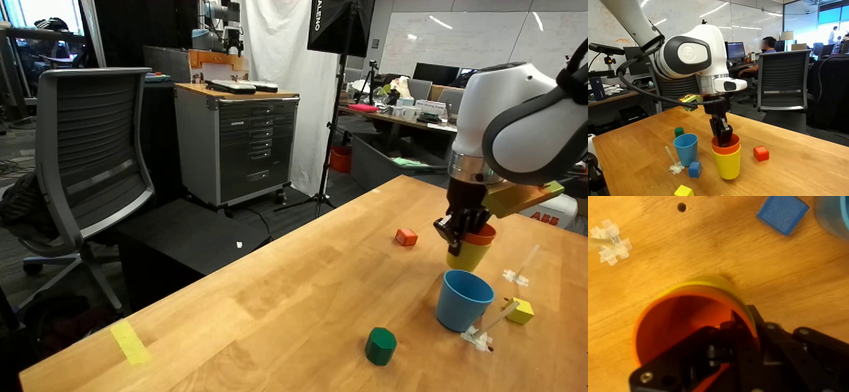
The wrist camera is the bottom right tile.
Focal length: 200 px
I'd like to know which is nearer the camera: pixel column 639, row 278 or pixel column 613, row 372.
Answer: Should be pixel column 639, row 278.
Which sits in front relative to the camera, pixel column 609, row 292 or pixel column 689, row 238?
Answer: Pixel column 689, row 238 is the nearer one.
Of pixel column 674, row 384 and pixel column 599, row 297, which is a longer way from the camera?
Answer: Probably pixel column 599, row 297.
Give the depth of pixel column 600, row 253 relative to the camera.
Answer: Looks like 24.1 cm.
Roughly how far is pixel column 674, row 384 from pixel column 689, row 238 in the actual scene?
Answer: About 17.1 cm, straight-line.
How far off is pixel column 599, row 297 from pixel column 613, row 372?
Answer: Estimated: 12.1 cm.
